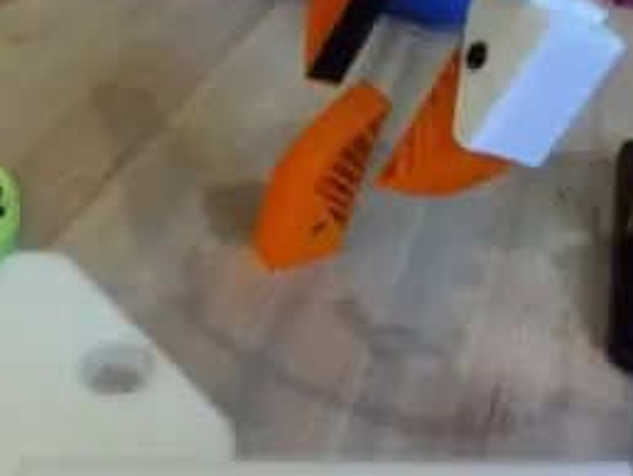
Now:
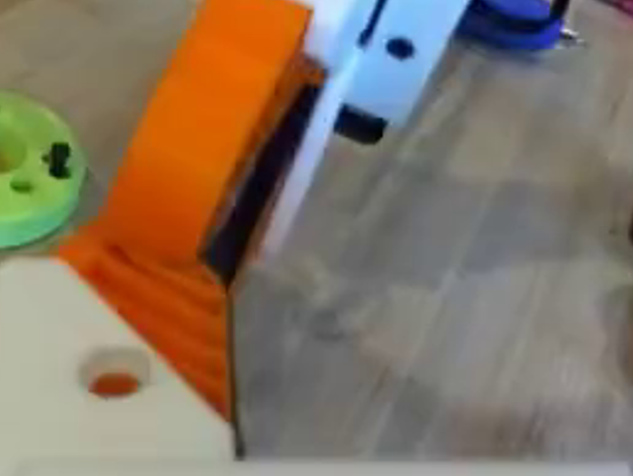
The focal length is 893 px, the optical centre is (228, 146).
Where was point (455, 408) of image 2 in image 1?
[418, 393]
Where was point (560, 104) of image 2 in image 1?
hidden
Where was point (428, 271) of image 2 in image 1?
[379, 258]
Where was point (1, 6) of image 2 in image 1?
out of view
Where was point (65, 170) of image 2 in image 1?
out of view
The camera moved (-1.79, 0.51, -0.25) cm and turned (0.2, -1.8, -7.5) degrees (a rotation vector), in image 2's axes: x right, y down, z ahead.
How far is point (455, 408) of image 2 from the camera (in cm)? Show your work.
Same point in image 1: (418, 393)
Lens distortion: small
Corrected for the turn = (418, 393) rotated by (-0.2, 1.8, 7.5) degrees = (413, 423)
Shift in x = 413 - 455 = -42 px
Pixels from centre = 413 - 228 = 185 px
Depth = (focal length × move right - pixels from centre × move ahead) / shift = (893 × (-1.79) - 185 × (-0.25)) / (-42) = (-1598.47 - (-46.25)) / (-42) = -1552.22 / (-42) = 37.0 cm
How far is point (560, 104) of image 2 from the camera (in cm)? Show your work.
Same point in image 1: hidden, so can't triangulate
Depth by eye ≈ 61.3 cm
